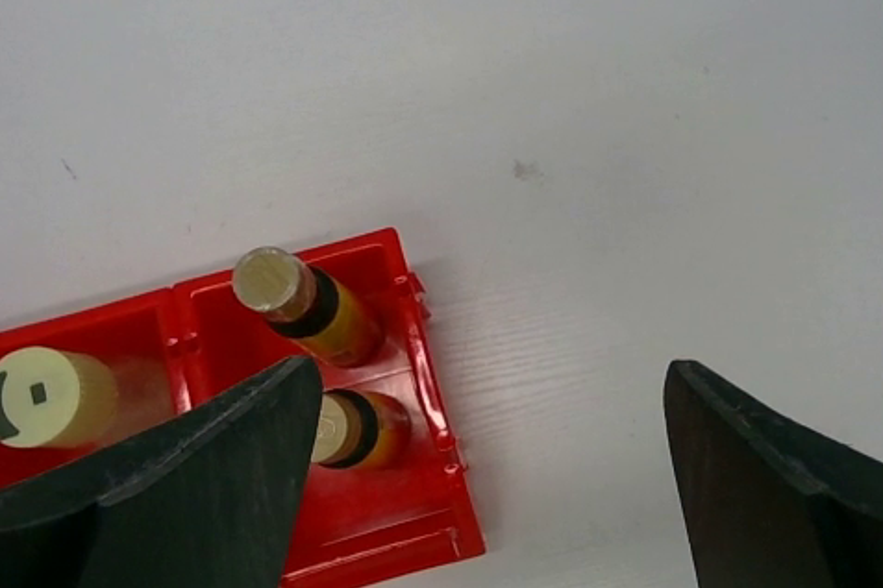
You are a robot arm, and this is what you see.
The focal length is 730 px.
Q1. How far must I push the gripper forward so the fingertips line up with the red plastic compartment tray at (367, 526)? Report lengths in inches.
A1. 3.0 inches

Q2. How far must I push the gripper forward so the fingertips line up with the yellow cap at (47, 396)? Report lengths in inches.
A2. 3.4 inches

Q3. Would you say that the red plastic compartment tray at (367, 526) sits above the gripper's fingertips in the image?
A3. no

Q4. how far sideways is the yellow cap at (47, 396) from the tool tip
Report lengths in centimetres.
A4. 21.2 centimetres left

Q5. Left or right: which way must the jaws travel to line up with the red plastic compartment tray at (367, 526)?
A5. left

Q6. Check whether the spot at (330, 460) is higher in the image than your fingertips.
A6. no

